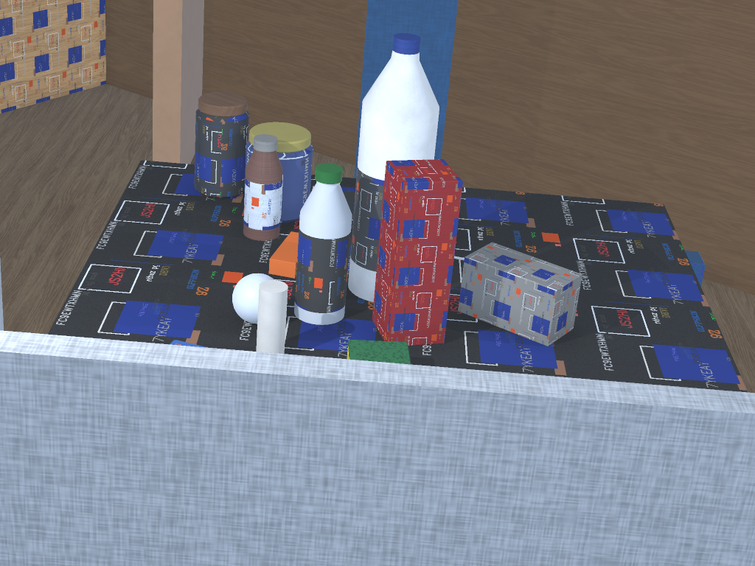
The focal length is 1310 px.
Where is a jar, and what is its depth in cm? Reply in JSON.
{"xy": [220, 144], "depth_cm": 175.3}
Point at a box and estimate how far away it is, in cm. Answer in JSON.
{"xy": [416, 250], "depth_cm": 140.7}
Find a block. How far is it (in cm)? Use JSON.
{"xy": [285, 257], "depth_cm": 159.4}
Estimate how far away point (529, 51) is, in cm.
407.3
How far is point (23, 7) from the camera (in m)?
4.72
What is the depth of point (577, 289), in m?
1.50
